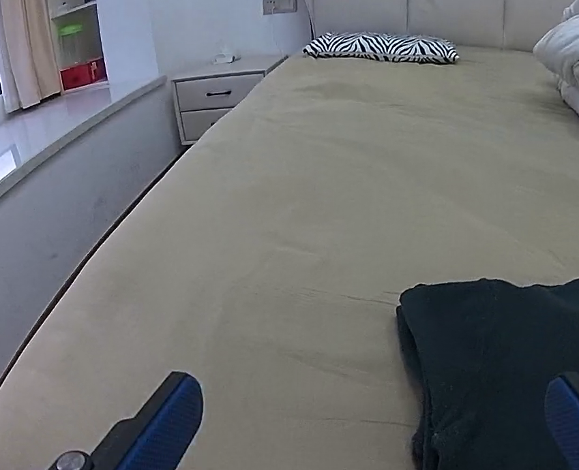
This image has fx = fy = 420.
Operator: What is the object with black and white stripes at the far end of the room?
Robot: a pillow
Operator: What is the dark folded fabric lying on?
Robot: the bed
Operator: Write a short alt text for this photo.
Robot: A bedroom seen from a gripper's camera, with a wide beige bed beside a long window ledge.
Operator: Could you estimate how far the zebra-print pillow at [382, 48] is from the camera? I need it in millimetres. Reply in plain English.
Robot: Roughly 1312 mm from the viewpoint.
